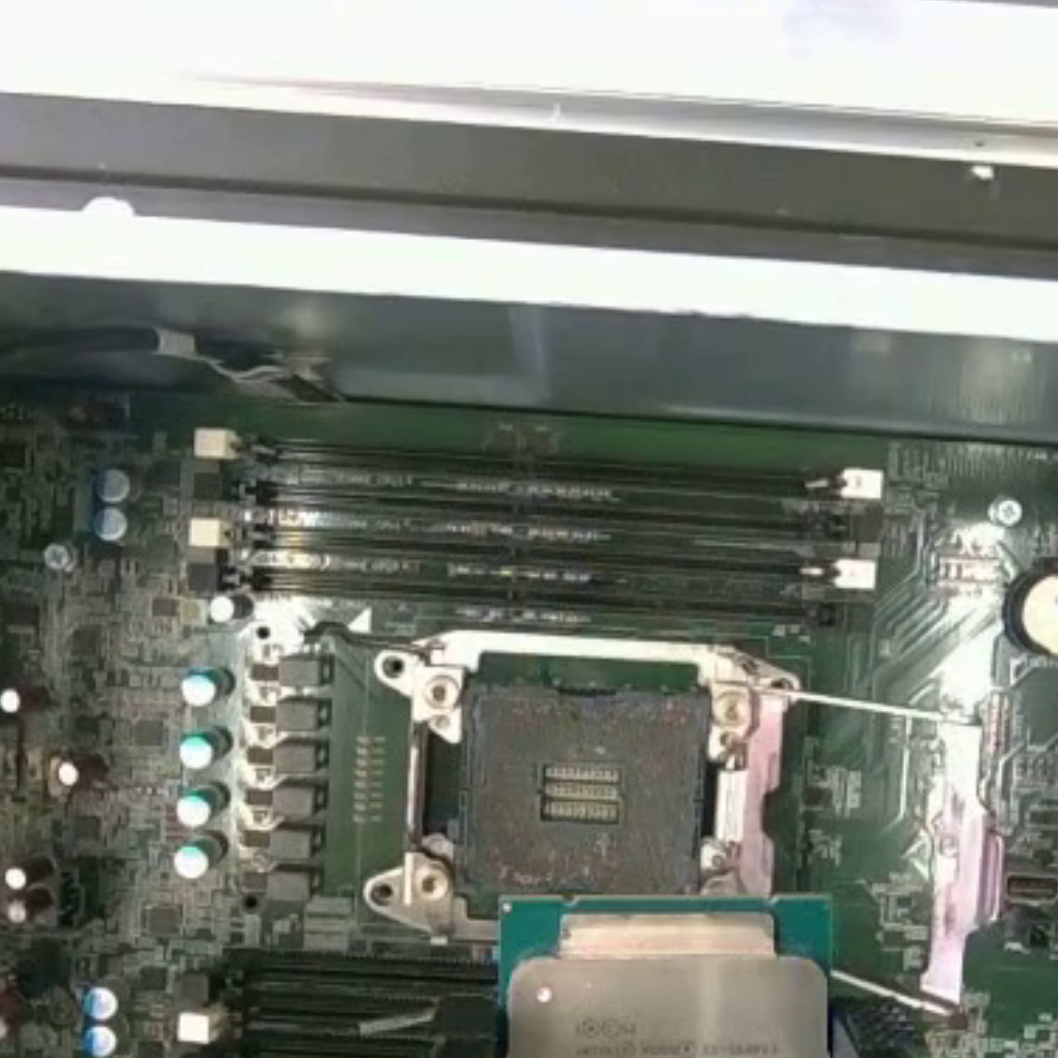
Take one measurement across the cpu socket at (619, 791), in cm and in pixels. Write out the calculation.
True size ≈ 8.5 cm
Endpoints: (411, 781), (763, 799)
Apparent size = √((763 - 411)² + (799 - 781)²) = 352 px
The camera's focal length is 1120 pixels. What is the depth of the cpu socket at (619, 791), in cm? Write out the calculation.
Distance = focal length × true size / apparent size = 1120 × 8.5 / 352 = 27.0 cm
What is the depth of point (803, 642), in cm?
27.5
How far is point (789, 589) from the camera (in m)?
0.272
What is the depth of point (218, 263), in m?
0.120
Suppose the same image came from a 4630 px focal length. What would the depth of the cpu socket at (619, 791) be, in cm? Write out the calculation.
Distance = focal length × true size / apparent size = 4630 × 8.5 / 352 = 111.8 cm
